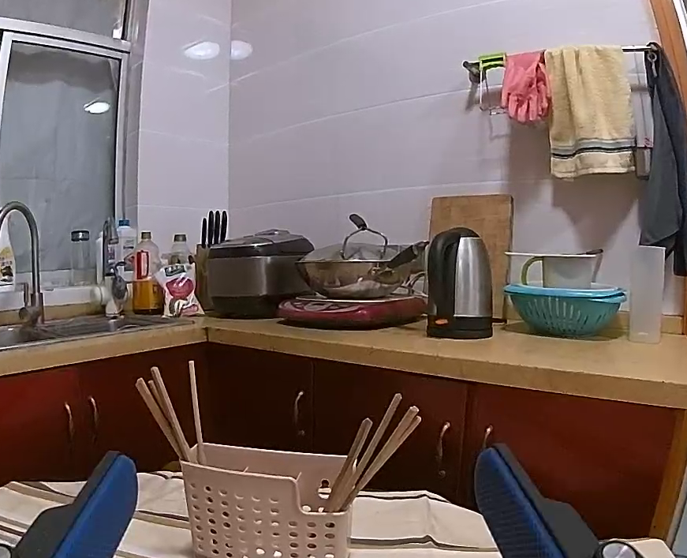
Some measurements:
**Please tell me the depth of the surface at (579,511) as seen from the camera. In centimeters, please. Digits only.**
67.8

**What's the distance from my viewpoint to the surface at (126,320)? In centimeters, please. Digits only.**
134.0

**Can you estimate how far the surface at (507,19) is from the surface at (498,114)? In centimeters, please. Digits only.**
31.8

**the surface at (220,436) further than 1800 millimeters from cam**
No.

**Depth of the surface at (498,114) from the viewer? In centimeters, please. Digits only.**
131.6

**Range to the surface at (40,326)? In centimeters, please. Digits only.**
120.3

